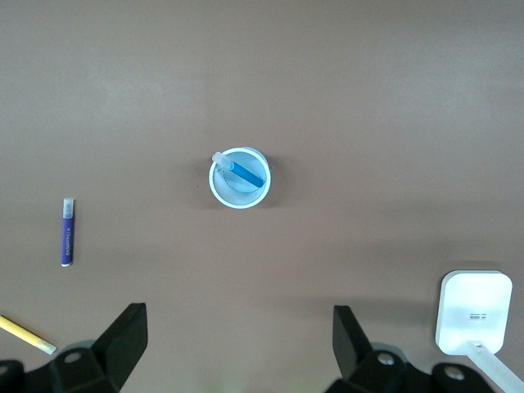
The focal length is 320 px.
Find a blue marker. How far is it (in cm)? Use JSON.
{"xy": [68, 232], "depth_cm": 58.4}
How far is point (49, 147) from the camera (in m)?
0.562
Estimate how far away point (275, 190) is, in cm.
56.2
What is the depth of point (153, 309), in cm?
61.7
